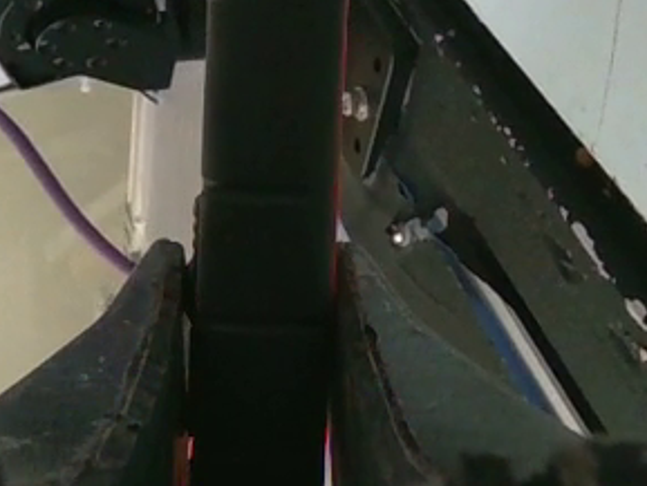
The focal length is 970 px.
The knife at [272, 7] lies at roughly 4 inches from the camera.
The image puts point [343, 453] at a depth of 4 inches.
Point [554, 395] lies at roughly 12 inches from the camera.
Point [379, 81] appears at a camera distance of 14 inches.
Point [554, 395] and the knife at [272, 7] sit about 9 inches from each other.
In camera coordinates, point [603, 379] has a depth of 11 inches.
